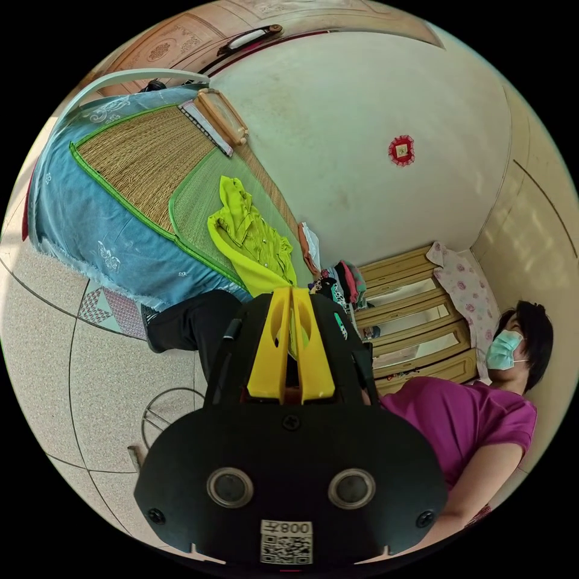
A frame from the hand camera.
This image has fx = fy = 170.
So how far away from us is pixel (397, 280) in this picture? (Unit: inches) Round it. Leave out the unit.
80
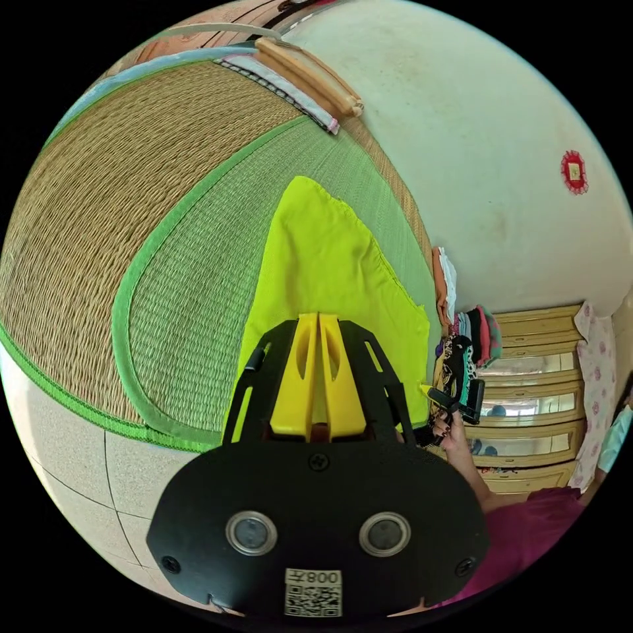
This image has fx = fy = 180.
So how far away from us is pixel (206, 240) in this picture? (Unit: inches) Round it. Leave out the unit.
6
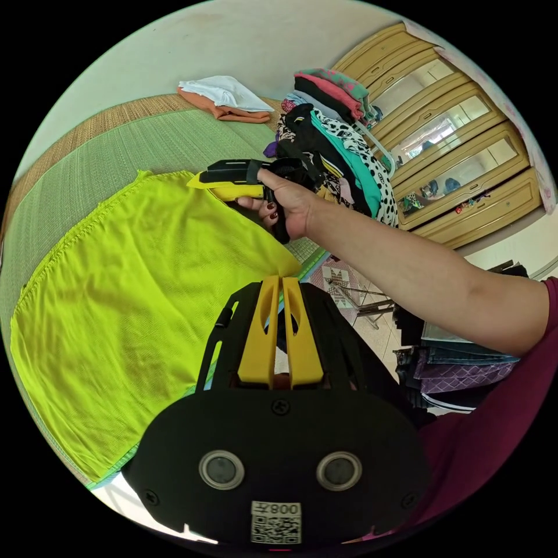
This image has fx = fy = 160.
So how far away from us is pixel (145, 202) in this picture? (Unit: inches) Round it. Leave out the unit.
8
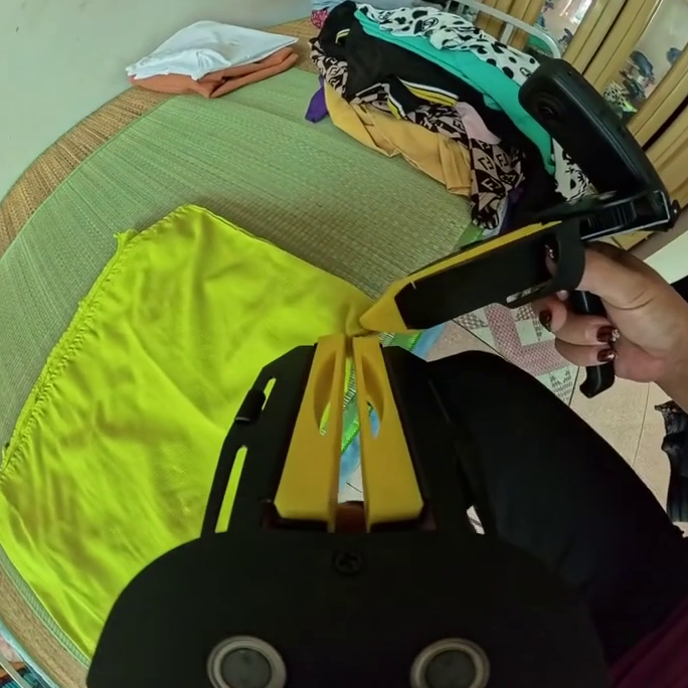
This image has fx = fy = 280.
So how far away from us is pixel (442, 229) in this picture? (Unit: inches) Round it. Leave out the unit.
14
